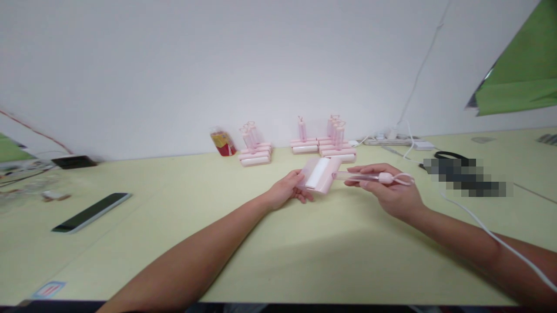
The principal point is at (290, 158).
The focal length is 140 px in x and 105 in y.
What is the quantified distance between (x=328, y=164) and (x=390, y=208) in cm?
15.4

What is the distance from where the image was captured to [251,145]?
536mm

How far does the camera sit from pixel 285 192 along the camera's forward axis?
30.7cm

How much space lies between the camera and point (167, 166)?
0.598 metres

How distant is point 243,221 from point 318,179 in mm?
186

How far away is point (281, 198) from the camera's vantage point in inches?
12.06

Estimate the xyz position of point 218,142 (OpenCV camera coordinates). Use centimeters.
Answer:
(-32.2, -9.3, 63.0)

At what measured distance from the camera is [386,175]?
227mm

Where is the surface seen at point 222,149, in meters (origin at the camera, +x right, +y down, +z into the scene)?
(-0.316, -0.054, 0.658)

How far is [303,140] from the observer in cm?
59.9

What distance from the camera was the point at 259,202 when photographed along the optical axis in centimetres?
29.8

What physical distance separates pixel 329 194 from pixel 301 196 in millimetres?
75

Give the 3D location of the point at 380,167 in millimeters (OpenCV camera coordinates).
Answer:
(152, 20, 239)

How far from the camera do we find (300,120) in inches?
21.41

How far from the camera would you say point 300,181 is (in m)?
0.328
